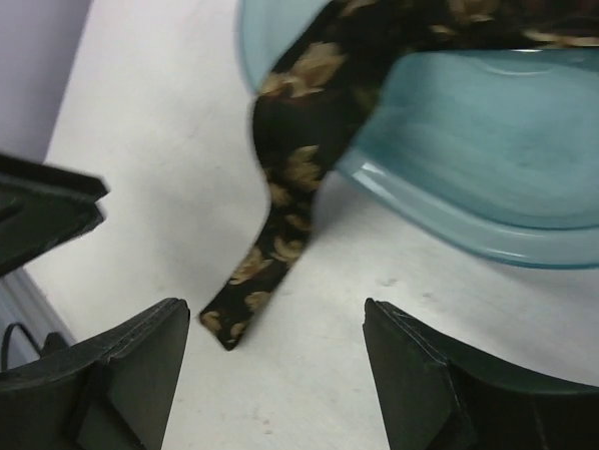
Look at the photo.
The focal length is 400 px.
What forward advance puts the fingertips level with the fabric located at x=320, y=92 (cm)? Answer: 9.1 cm.
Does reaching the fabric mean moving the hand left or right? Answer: Right.
